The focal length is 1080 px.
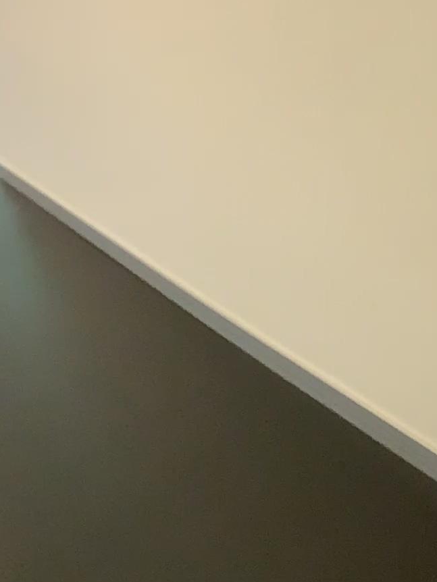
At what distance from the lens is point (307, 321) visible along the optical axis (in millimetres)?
2336

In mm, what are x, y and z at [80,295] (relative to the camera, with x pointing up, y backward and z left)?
(-14, -3273, 410)

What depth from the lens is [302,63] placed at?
6.28 feet

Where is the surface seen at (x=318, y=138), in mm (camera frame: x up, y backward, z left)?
(280, -1978, -183)

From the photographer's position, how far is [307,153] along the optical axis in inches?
80.1

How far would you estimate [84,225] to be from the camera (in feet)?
11.9

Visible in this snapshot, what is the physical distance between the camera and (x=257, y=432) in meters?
2.44

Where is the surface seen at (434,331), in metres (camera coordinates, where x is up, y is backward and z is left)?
(-0.07, -1.90, -0.38)

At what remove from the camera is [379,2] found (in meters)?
1.64

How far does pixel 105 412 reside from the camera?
267cm

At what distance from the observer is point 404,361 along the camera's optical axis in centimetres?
204

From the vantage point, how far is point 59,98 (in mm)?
3213
